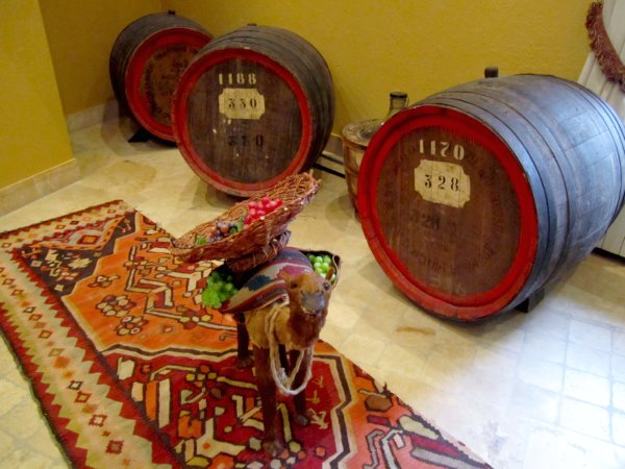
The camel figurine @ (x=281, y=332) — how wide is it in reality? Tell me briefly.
I'd say 0.26 m.
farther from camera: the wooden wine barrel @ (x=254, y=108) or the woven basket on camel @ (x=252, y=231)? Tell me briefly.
The wooden wine barrel is more distant.
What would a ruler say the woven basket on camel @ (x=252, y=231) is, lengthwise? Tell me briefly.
About 0.41 m.
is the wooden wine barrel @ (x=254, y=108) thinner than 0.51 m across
nope
